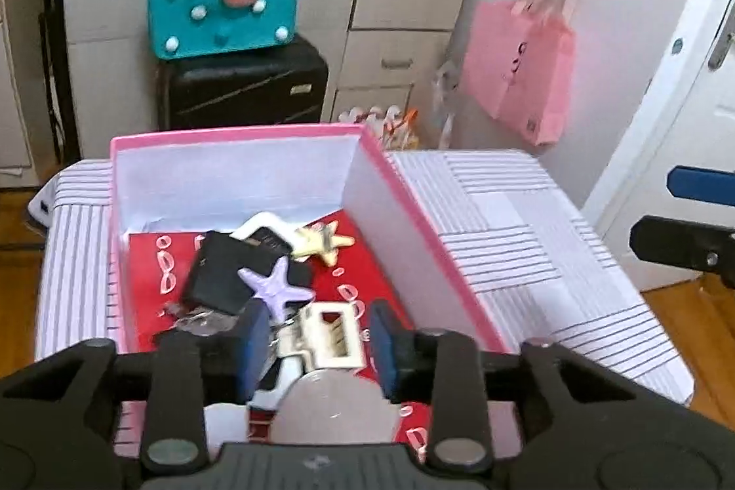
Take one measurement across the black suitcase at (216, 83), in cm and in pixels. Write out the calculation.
Physical size ~ 36.2 cm
Endpoints: (157, 87), (326, 78)
Size in pixels = sqrt((326 - 157)**2 + (87 - 78)**2) = 169 px
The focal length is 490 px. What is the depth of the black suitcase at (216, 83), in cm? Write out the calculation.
Distance = focal length * physical size / size in pixels = 490 * 36.2 / 169 = 105.0 cm
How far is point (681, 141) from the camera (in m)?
0.885
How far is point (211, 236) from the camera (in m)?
0.365
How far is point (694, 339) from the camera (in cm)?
124.4
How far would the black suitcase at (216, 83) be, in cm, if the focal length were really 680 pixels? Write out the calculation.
Distance = focal length * physical size / size in pixels = 680 * 36.2 / 169 = 145.7 cm
